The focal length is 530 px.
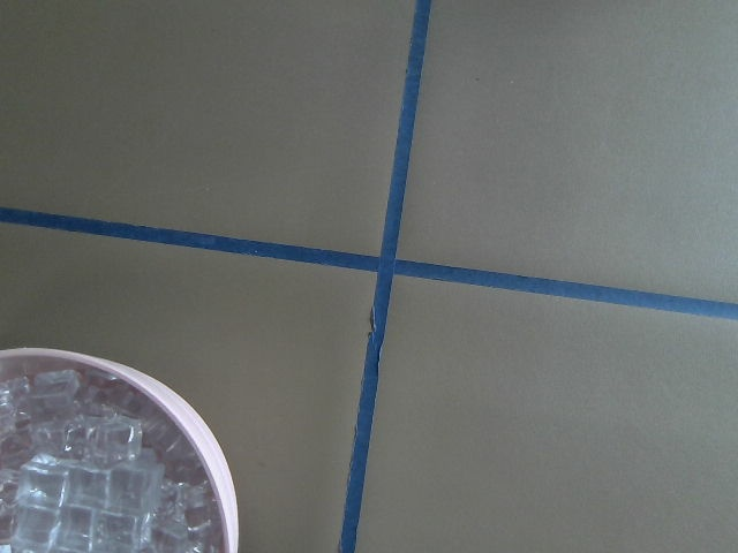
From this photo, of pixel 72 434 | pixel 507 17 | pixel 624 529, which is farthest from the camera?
pixel 507 17

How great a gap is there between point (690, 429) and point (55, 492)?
0.38 metres

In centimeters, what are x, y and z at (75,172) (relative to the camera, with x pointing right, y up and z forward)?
(-20.3, 7.1, 36.6)

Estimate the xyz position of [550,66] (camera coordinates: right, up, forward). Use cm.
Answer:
(12.1, 14.0, 35.7)

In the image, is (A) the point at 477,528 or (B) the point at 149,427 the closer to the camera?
(B) the point at 149,427

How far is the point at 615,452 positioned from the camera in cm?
34.1

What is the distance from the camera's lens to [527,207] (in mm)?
352

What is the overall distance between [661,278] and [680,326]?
0.03 meters

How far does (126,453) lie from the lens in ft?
0.98

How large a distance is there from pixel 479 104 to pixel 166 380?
0.914ft

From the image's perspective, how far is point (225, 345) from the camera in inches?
13.96

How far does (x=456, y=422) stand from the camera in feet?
1.14

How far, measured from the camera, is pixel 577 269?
0.35 meters

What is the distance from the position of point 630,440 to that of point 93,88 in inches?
16.93

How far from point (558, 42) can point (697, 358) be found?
227 mm

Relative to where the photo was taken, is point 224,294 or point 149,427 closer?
point 149,427

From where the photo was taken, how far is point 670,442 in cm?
34.0

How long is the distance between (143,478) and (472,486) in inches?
7.81

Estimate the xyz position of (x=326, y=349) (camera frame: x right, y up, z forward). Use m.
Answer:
(-0.029, -0.049, 0.352)

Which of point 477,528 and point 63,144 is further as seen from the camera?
point 63,144

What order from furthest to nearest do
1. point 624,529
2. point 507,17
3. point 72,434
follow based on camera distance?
point 507,17 > point 624,529 > point 72,434

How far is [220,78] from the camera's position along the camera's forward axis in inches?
14.40

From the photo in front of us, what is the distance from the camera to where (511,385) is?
346 millimetres
